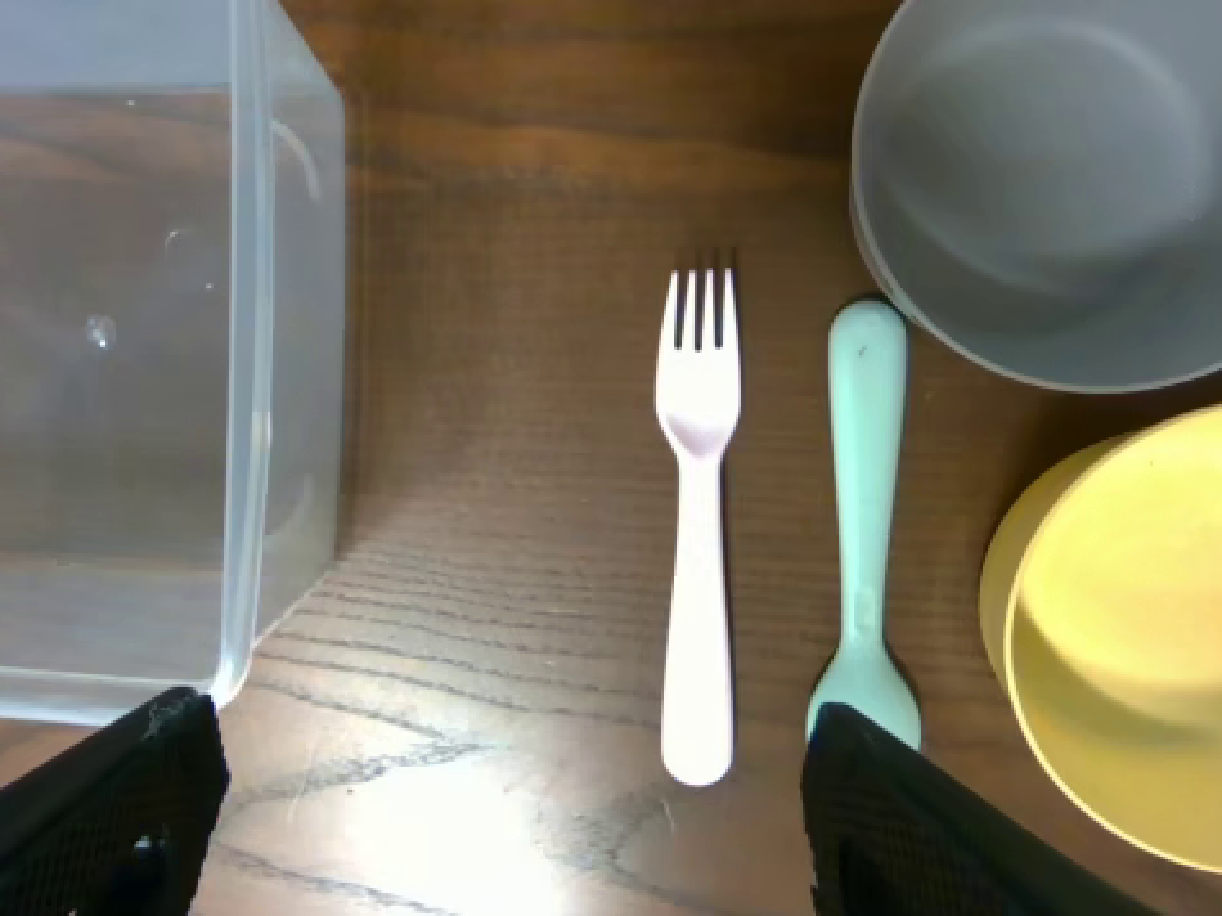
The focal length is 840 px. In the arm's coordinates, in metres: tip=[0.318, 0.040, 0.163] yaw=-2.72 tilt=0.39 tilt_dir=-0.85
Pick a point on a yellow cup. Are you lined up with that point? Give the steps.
Yellow cup: at (1158, 564)
Where the gripper would land: (570, 540)
Error right in the image ≈ 0.175 m
Error up in the image ≈ -0.003 m
Image right, in the arm's axes = (cos(yaw), sin(yaw)) = (cos(-2.72), sin(-2.72)) = (-0.912, -0.409)
Image up, in the arm's axes = (-sin(yaw), cos(yaw)) = (0.409, -0.912)
Move = error right * image right + error up * image up = 0.175 * (-0.912, -0.409) + (-0.003) * (0.409, -0.912) = (-0.161, -0.069) m
Goal = tip + move = (0.318, 0.040) + (-0.161, -0.069) = (0.157, -0.029) m
Distance to move = sqrt((-0.161)^2 + (-0.069)^2) = 0.175 m
Lined up (within 0.02 m)? 0.175 >= 0.02, so no
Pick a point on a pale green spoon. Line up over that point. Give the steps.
Pale green spoon: at (860, 683)
Where the gripper would land: (570, 540)
Error right in the image ≈ 0.090 m
Error up in the image ≈ -0.043 m
Image right, in the arm's axes = (cos(yaw), sin(yaw)) = (cos(-2.72), sin(-2.72)) = (-0.912, -0.409)
Image up, in the arm's axes = (-sin(yaw), cos(yaw)) = (0.409, -0.912)
Move = error right * image right + error up * image up = 0.090 * (-0.912, -0.409) + (-0.043) * (0.409, -0.912) = (-0.100, 0.002) m
Goal = tip + move = (0.318, 0.040) + (-0.100, 0.002) = (0.218, 0.042) m
Distance to move = sqrt((-0.100)^2 + 0.002^2) = 0.100 m
Lined up before the move (within 0.02 m)? 0.100 >= 0.02, so no
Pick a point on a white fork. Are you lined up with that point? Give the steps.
White fork: at (701, 394)
Where the gripper would land: (570, 540)
Error right in the image ≈ 0.040 m
Error up in the image ≈ 0.047 m
Image right, in the arm's axes = (cos(yaw), sin(yaw)) = (cos(-2.72), sin(-2.72)) = (-0.912, -0.409)
Image up, in the arm's axes = (-sin(yaw), cos(yaw)) = (0.409, -0.912)
Move = error right * image right + error up * image up = 0.040 * (-0.912, -0.409) + 0.047 * (0.409, -0.912) = (-0.017, -0.059) m
Goal = tip + move = (0.318, 0.040) + (-0.017, -0.059) = (0.301, -0.019) m
Distance to move = sqrt((-0.017)^2 + (-0.059)^2) = 0.061 m
Lined up (within 0.02 m)? 0.061 >= 0.02, so no
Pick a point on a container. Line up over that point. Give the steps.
Container: at (14, 261)
Where the gripper would land: (570, 540)
Error right in the image ≈ -0.192 m
Error up in the image ≈ 0.093 m
Image right, in the arm's axes = (cos(yaw), sin(yaw)) = (cos(-2.72), sin(-2.72)) = (-0.912, -0.409)
Image up, in the arm's axes = (-sin(yaw), cos(yaw)) = (0.409, -0.912)
Move = error right * image right + error up * image up = -0.192 * (-0.912, -0.409) + 0.093 * (0.409, -0.912) = (0.213, -0.006) m
Goal = tip + move = (0.318, 0.040) + (0.213, -0.006) = (0.531, 0.034) m
Distance to move = sqrt(0.213^2 + (-0.006)^2) = 0.213 m
Lined up before the move (within 0.02 m)? 0.213 >= 0.02, so no
